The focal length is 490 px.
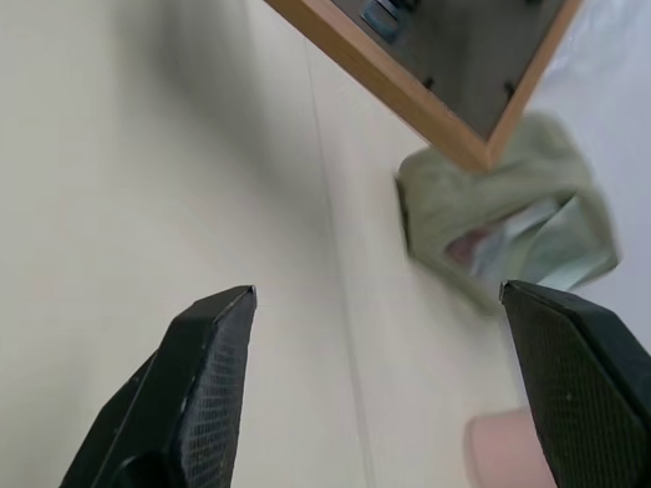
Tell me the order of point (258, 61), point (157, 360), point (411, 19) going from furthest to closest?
point (258, 61) → point (411, 19) → point (157, 360)

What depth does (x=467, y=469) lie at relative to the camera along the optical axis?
1.366 feet

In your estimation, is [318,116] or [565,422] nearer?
[565,422]

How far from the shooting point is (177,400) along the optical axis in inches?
2.49

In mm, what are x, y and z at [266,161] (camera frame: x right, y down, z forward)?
(-36, -52, 309)

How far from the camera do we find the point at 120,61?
23.2 cm

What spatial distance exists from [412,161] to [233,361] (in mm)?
429

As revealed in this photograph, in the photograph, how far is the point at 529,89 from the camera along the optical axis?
26.4 cm

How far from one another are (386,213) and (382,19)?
0.249 metres

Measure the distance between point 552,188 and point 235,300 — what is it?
16.08 inches

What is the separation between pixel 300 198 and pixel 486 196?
20.2 cm

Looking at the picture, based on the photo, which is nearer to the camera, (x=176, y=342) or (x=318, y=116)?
(x=176, y=342)

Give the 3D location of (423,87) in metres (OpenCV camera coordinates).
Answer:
(0.045, -0.071, 0.224)

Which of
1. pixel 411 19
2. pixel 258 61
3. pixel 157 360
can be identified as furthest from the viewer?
pixel 258 61

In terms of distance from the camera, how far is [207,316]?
0.078 meters

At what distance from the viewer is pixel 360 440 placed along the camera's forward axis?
0.979 feet

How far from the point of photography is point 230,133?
28.5cm

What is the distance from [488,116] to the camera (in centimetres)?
24.6

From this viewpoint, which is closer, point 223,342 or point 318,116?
point 223,342

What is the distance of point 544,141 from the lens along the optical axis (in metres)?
0.430

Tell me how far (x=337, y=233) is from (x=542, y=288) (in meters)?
0.273

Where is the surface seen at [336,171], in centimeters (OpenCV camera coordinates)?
(0.9, -5.8, 39.2)
